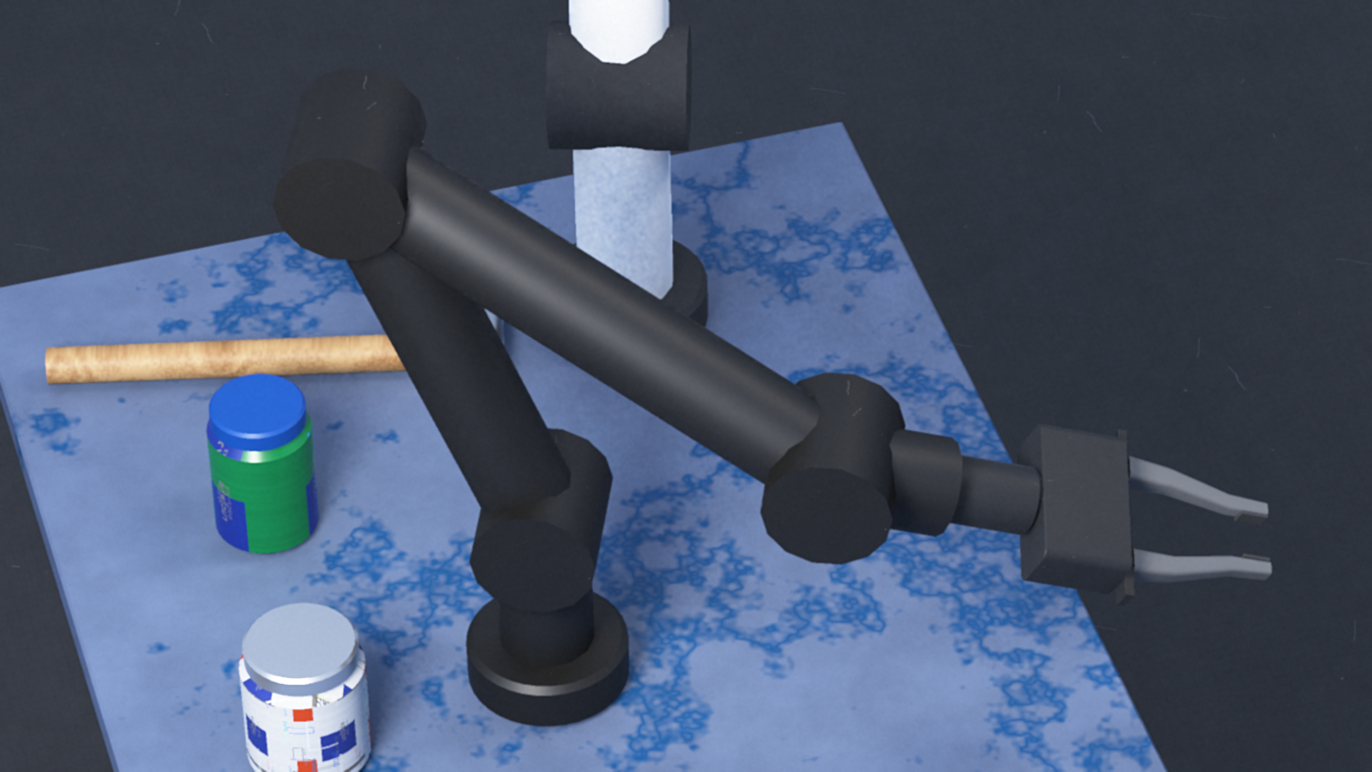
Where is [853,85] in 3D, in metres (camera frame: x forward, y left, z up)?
(5.150, -0.152, 0.272)

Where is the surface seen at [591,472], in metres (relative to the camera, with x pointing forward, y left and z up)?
(3.488, 0.058, -0.053)

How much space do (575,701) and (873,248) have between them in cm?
50.1

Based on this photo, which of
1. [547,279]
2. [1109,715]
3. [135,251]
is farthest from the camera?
[135,251]

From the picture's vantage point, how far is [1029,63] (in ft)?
16.963

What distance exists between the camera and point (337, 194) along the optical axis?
3283 millimetres

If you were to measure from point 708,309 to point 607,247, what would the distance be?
0.106 m

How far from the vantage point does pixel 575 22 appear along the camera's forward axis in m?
3.674

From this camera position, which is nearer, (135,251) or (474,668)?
(474,668)

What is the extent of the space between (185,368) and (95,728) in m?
0.828

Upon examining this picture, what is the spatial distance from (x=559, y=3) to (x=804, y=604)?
171.0 centimetres

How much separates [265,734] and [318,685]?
56mm

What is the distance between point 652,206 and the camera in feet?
12.272

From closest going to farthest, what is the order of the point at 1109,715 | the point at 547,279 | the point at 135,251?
the point at 547,279, the point at 1109,715, the point at 135,251

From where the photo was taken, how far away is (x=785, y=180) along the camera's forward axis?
3.944 m

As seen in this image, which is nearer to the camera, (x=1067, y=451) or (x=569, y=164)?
(x=1067, y=451)

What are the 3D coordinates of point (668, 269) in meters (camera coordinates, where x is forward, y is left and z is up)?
(3.794, 0.011, 0.078)

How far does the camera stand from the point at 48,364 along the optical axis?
3.778 meters

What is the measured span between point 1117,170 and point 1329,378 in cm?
32.7

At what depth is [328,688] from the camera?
11.323 feet

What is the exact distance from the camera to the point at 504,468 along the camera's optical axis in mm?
3430

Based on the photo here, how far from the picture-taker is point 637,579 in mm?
3644

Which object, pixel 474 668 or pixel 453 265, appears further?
pixel 474 668
